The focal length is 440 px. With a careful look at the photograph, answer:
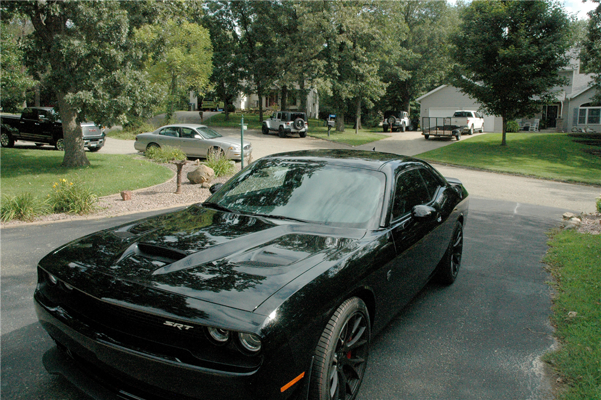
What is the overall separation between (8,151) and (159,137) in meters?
5.88

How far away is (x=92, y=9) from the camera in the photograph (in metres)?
11.9

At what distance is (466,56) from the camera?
78.8 ft

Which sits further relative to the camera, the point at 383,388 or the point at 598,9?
the point at 598,9

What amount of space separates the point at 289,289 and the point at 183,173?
13029 millimetres

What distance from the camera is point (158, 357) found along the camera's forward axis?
2242 mm

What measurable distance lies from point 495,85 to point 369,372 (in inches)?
930

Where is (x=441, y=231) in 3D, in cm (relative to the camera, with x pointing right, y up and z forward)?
(146, -32, 460)

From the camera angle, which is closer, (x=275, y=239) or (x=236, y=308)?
(x=236, y=308)

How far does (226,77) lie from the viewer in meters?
39.1

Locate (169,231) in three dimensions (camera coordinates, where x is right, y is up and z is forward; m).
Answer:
(-0.98, -0.23, 3.31)

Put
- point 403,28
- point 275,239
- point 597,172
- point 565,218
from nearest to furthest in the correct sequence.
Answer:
point 275,239 < point 565,218 < point 597,172 < point 403,28

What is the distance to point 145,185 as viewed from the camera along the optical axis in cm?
1233

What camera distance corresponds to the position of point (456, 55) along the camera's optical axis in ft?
81.7

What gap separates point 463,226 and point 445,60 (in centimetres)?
4620

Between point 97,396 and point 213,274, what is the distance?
86 centimetres

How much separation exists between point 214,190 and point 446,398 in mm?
2857

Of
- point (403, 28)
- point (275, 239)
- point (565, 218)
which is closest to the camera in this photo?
point (275, 239)

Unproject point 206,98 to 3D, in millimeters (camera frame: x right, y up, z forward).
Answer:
(-13728, 14737, 64938)

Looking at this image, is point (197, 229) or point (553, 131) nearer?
point (197, 229)

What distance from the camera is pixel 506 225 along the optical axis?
8672 millimetres

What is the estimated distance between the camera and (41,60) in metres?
12.5

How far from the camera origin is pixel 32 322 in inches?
155
